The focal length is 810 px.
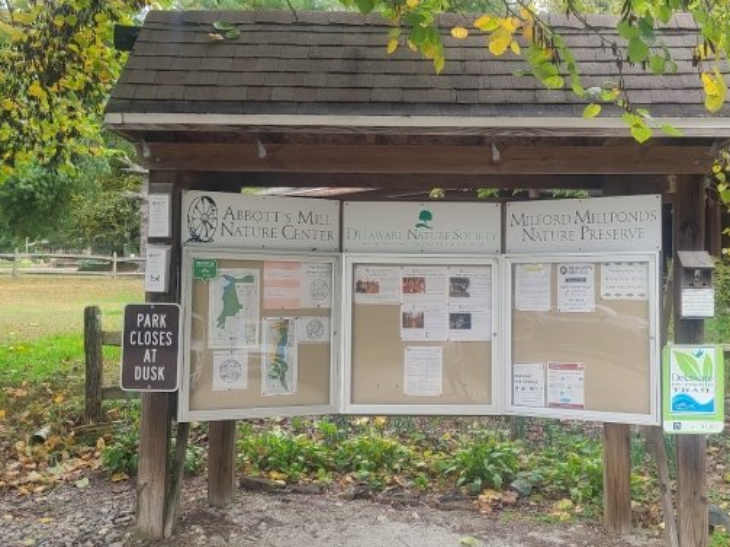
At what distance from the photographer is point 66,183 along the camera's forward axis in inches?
1462

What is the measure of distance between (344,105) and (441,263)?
3.92 feet

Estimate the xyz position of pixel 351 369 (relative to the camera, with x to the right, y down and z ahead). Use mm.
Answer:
(-74, 617, 5270)

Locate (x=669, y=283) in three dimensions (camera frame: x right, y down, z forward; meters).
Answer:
(1.91, 0.06, 4.90)

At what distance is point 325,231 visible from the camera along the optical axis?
5.30 metres

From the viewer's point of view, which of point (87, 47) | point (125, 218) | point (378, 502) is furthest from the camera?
point (125, 218)

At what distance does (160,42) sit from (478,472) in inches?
155

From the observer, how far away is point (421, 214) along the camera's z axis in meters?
5.19

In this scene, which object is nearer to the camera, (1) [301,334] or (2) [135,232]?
(1) [301,334]

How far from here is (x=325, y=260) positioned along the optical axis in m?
5.33

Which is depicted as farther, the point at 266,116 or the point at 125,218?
the point at 125,218

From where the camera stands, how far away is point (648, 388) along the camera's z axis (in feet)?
15.3

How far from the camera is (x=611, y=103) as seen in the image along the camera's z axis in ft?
14.8

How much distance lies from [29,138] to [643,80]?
761cm

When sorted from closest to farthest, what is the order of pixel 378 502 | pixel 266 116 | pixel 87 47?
pixel 266 116 → pixel 378 502 → pixel 87 47

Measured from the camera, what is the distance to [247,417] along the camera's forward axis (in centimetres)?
519

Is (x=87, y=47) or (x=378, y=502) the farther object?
(x=87, y=47)

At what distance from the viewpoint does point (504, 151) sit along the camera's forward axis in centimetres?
480

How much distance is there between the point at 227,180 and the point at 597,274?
2.40m

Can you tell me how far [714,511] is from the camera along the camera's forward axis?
18.4ft

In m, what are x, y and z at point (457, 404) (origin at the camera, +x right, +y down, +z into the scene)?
(0.61, 0.84, 5.20)

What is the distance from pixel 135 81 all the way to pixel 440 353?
248 centimetres

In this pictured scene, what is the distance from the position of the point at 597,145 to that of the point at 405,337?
1715 mm
